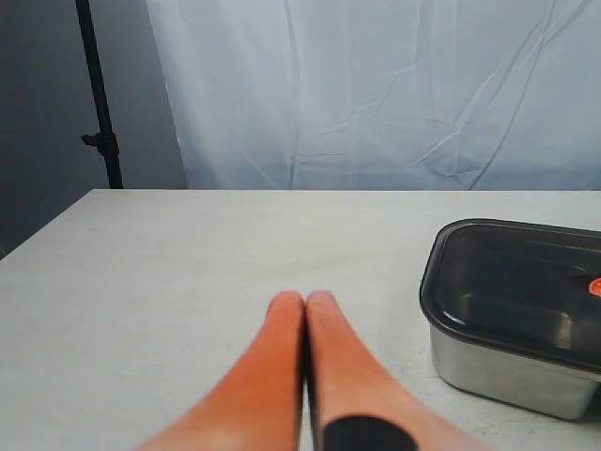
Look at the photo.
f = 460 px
how far is the lid @ (514, 287) off the gripper centerline, left or right?
Answer:
Looks like 7.7 in to the right.
Advance the TCP 5 in along its approach direction: would it remain short of the lid @ (514, 287)? Answer yes or no.
Answer:
Yes.
